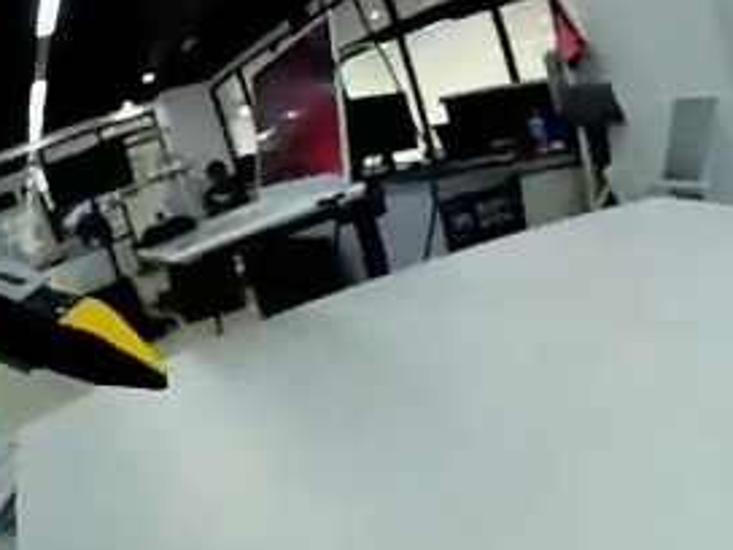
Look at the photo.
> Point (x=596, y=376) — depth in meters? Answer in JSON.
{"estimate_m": 0.367}
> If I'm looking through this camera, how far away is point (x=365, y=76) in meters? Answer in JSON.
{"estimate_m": 4.589}
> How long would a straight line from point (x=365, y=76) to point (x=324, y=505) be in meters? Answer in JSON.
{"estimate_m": 4.668}
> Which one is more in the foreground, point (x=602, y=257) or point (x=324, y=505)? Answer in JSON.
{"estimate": "point (x=324, y=505)"}
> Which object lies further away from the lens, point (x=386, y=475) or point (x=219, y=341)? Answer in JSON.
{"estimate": "point (x=219, y=341)"}
